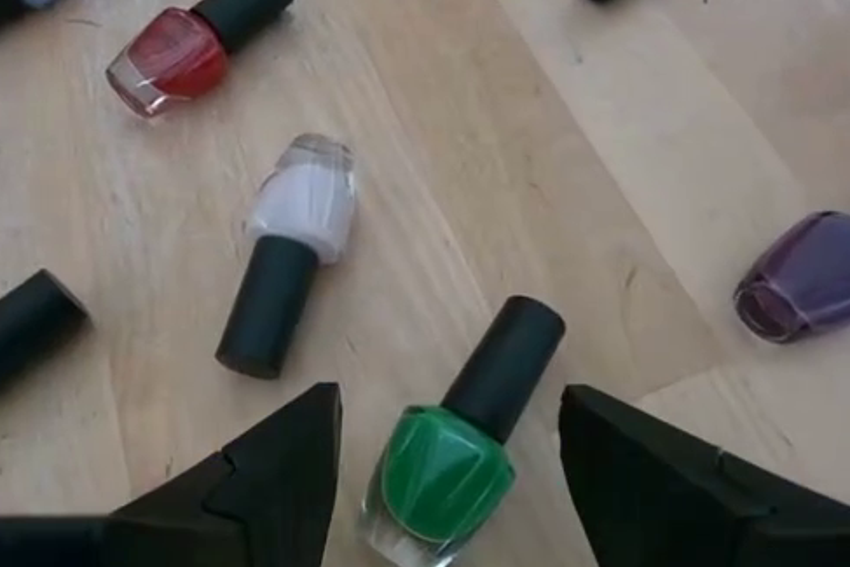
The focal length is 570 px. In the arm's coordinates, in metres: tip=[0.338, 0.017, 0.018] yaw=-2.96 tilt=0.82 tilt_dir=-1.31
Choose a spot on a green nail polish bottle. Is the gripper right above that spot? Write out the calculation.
Green nail polish bottle: pixel (452, 447)
Going straight down, the gripper lands at: (446, 408)
Offset right in the image ≈ 0.001 m
Offset up in the image ≈ -0.007 m
Image right, in the arm's axes = (cos(yaw), sin(yaw)) = (cos(-2.96), sin(-2.96)) = (-0.984, -0.181)
Image up, in the arm's axes = (-sin(yaw), cos(yaw)) = (0.181, -0.984)
Move = offset right · image right + offset up · image up = 0.001 · (-0.984, -0.181) + (-0.007) · (0.181, -0.984) = (-0.002, 0.007) m
Goal = tip + move = (0.338, 0.017) + (-0.002, 0.007) = (0.336, 0.024) m
Length of the move = √((-0.002)² + 0.007²) = 0.007 m
Lined up (within 0.02 m)? 0.007 < 0.02, so yes
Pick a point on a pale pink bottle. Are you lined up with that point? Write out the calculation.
Pale pink bottle: pixel (288, 248)
Going straight down, the gripper lands at: (446, 408)
Offset right in the image ≈ -0.035 m
Offset up in the image ≈ 0.040 m
Image right, in the arm's axes = (cos(yaw), sin(yaw)) = (cos(-2.96), sin(-2.96)) = (-0.984, -0.181)
Image up, in the arm's axes = (-sin(yaw), cos(yaw)) = (0.181, -0.984)
Move = offset right · image right + offset up · image up = -0.035 · (-0.984, -0.181) + 0.040 · (0.181, -0.984) = (0.042, -0.033) m
Goal = tip + move = (0.338, 0.017) + (0.042, -0.033) = (0.380, -0.016) m
Length of the move = √(0.042² + (-0.033)²) = 0.053 m
Lined up (within 0.02 m)? 0.053 ≥ 0.02, so no
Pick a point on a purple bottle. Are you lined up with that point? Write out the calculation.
Purple bottle: pixel (842, 266)
Going straight down, the gripper lands at: (446, 408)
Offset right in the image ≈ 0.089 m
Offset up in the image ≈ 0.032 m
Image right, in the arm's axes = (cos(yaw), sin(yaw)) = (cos(-2.96), sin(-2.96)) = (-0.984, -0.181)
Image up, in the arm's axes = (-sin(yaw), cos(yaw)) = (0.181, -0.984)
Move = offset right · image right + offset up · image up = 0.089 · (-0.984, -0.181) + 0.032 · (0.181, -0.984) = (-0.082, -0.048) m
Goal = tip + move = (0.338, 0.017) + (-0.082, -0.048) = (0.256, -0.031) m
Length of the move = √((-0.082)² + (-0.048)²) = 0.095 m
Lined up (within 0.02 m)? 0.095 ≥ 0.02, so no
